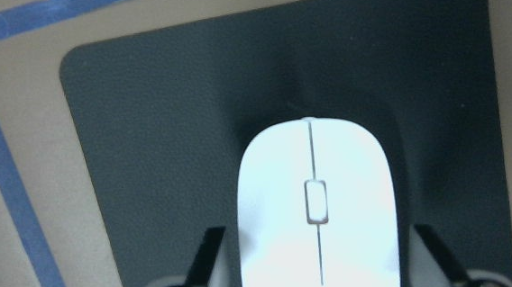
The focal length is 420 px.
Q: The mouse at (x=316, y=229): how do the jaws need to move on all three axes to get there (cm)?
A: Left by 0.1 cm, then up by 0.8 cm, then back by 0.5 cm
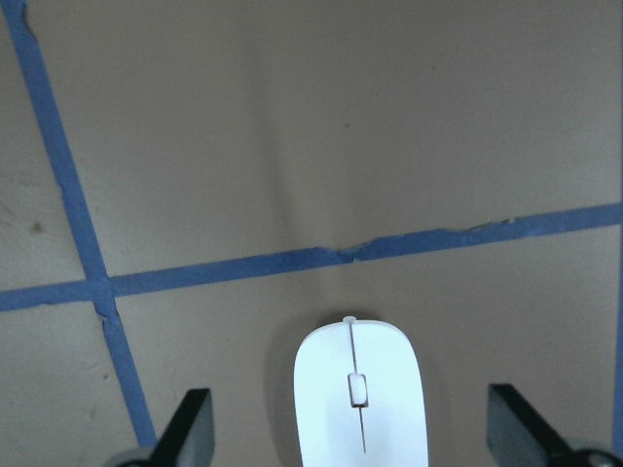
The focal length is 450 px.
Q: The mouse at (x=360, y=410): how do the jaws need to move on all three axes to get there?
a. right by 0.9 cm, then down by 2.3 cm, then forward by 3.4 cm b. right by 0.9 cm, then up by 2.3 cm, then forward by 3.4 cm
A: a. right by 0.9 cm, then down by 2.3 cm, then forward by 3.4 cm
